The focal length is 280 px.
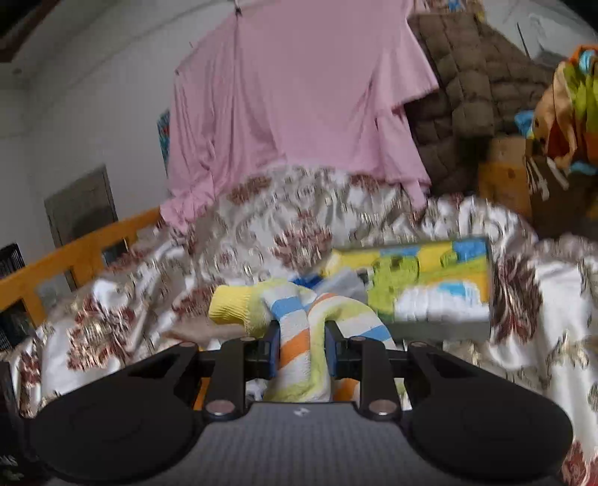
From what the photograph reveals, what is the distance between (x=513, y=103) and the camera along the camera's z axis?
0.52 m

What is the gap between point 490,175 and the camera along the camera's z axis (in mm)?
570

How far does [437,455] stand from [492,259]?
41.3 cm

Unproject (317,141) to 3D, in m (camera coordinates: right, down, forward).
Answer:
(0.060, -0.483, 1.061)

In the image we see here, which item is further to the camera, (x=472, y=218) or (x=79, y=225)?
(x=79, y=225)

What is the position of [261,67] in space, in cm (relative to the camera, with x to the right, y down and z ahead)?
(-18.2, -85.5, 100.9)

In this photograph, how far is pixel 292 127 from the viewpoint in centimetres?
105.8

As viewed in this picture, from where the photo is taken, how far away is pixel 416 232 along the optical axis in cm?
63.6

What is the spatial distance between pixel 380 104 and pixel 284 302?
0.85 metres

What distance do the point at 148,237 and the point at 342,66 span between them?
39.94 inches

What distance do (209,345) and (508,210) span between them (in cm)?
57.4

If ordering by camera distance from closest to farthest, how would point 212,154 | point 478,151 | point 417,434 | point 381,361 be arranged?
point 417,434, point 381,361, point 478,151, point 212,154

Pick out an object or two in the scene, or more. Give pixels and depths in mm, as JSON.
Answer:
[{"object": "striped sock", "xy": [299, 333], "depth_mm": 127}, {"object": "brown quilt", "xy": [478, 86], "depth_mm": 489}, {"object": "pink sheet", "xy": [299, 94], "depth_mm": 1030}, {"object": "shallow tray", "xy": [441, 329], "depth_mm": 286}]

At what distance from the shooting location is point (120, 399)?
4.9 centimetres

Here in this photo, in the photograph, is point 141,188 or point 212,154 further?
point 141,188

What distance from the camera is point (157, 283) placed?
19.96 inches

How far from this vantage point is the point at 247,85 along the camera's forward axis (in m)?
1.04

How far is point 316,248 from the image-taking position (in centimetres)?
69.3
